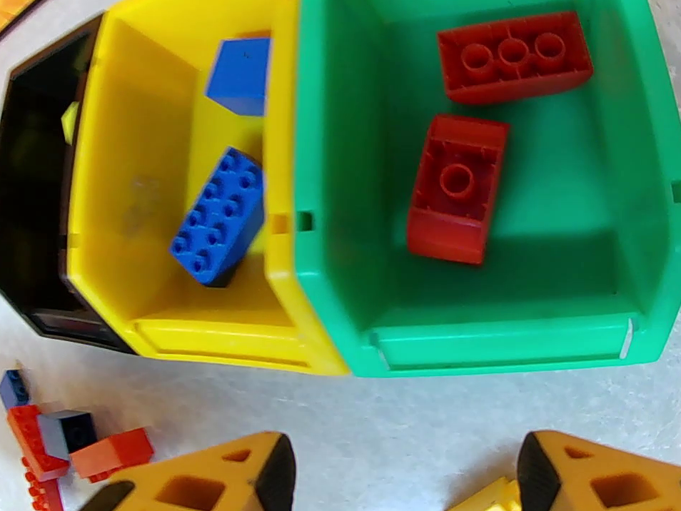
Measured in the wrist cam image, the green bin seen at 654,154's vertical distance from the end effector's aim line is 4 centimetres up.
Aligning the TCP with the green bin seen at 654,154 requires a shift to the right.
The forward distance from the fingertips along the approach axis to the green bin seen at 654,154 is 6 centimetres.
